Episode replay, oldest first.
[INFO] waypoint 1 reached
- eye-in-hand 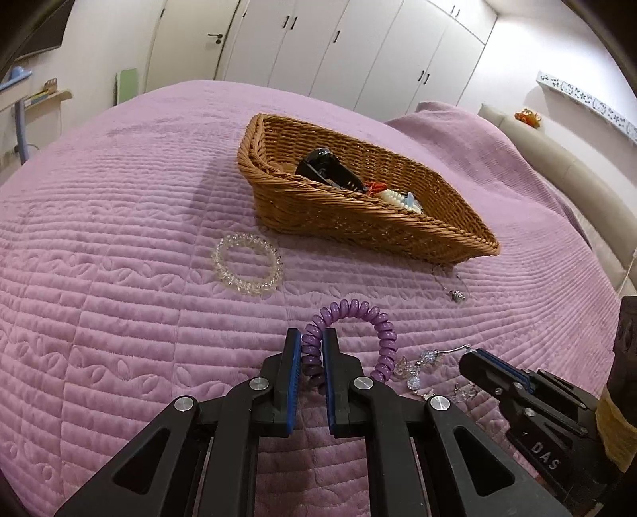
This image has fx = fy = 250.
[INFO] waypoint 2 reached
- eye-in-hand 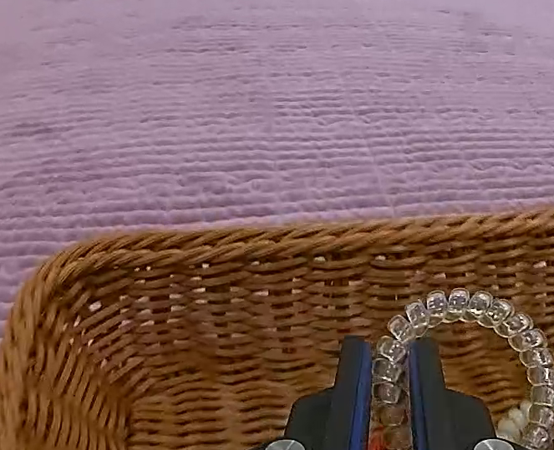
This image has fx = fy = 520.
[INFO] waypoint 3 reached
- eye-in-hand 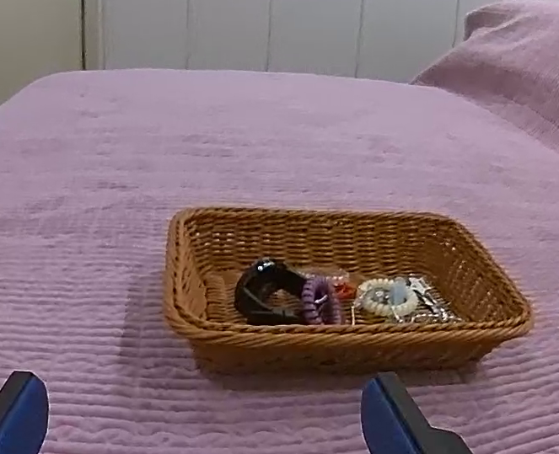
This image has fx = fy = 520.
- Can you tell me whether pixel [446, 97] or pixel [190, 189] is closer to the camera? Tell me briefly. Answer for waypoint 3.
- Out of pixel [446, 97] and pixel [190, 189], closest to the camera is pixel [190, 189].
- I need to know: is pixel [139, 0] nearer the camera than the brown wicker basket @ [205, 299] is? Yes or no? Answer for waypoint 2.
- No.
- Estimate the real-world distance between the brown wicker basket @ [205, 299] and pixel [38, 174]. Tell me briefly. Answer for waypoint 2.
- Straight-line distance, the brown wicker basket @ [205, 299] to pixel [38, 174]: 201 mm.
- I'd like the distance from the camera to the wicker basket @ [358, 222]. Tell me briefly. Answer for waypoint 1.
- The camera sees the wicker basket @ [358, 222] at a depth of 184 mm.
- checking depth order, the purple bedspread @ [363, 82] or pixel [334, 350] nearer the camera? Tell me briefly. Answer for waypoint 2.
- Depth-wise, of the purple bedspread @ [363, 82] and pixel [334, 350], the nearer is pixel [334, 350].
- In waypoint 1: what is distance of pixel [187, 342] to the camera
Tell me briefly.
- The distance between the lens and pixel [187, 342] is 113 mm.
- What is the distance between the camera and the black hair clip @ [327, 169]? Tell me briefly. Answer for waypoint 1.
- The black hair clip @ [327, 169] appears at a camera distance of 225 mm.
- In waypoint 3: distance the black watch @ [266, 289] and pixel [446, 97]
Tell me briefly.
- The direct distance between the black watch @ [266, 289] and pixel [446, 97] works out to 1325 mm.
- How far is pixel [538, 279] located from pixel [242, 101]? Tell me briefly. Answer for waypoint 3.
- Straight-line distance, pixel [538, 279] to pixel [242, 101]: 799 mm.
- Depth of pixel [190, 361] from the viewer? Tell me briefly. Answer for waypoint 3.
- In camera coordinates, pixel [190, 361] has a depth of 383 mm.
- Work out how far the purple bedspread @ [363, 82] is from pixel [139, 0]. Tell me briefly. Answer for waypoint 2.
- Pixel [139, 0] lies at a distance from the purple bedspread @ [363, 82] of about 362 mm.
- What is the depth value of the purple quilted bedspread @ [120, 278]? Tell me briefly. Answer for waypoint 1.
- The purple quilted bedspread @ [120, 278] sits 119 mm from the camera.
